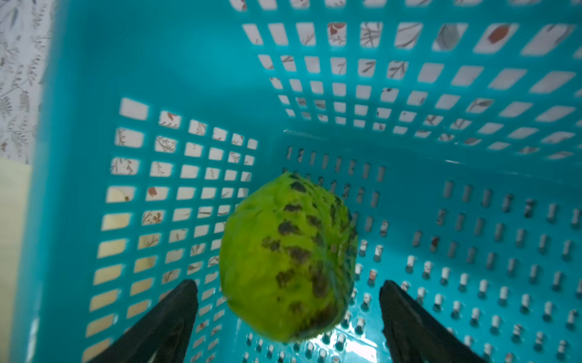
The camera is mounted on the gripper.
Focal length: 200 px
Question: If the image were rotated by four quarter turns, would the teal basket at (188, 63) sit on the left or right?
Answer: left

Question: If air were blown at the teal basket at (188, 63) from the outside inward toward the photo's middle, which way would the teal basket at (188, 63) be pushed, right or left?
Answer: right

